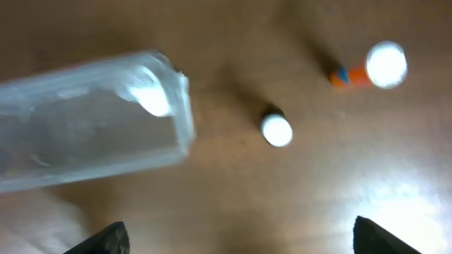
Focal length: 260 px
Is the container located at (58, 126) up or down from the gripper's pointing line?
For pointing at the container located at (58, 126), the required vertical shift in the gripper frame is down.
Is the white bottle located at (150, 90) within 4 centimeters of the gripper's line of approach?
no
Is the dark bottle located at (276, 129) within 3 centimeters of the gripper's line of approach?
no
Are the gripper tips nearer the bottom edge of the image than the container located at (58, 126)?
Yes.
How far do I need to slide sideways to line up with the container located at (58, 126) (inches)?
11.4 inches to the left.
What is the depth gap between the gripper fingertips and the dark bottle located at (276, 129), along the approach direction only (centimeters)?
It's 18.8 centimeters.
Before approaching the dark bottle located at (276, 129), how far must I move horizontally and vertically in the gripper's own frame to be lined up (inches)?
Shift 1.9 inches to the right and 1.3 inches down.
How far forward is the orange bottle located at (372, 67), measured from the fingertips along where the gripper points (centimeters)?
17.5 centimeters in the pointing direction.
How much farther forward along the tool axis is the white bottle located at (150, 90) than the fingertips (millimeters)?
It's 216 millimeters.
